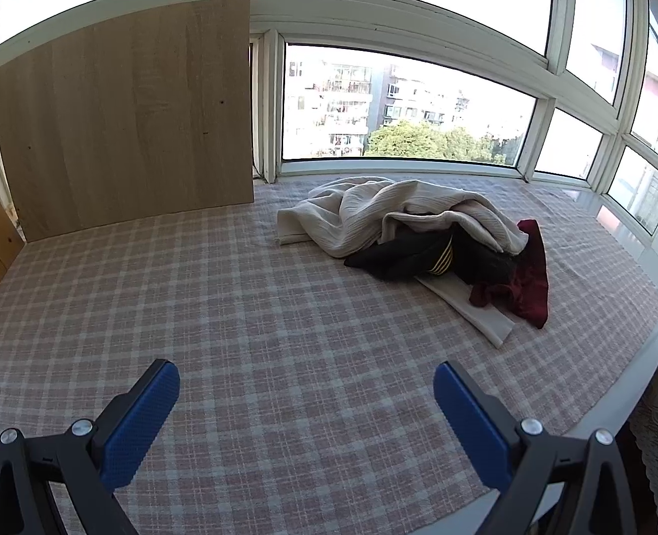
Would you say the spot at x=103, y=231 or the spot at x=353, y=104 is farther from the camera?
spot at x=353, y=104

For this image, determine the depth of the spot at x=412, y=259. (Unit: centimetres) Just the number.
42.0

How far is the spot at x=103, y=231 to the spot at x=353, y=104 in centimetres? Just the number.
59.7

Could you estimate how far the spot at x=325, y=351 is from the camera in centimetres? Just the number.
34.9

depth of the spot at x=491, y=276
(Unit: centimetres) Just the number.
41.6

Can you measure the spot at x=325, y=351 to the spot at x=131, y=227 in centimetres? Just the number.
42.7

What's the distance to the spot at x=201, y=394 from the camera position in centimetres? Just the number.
28.7

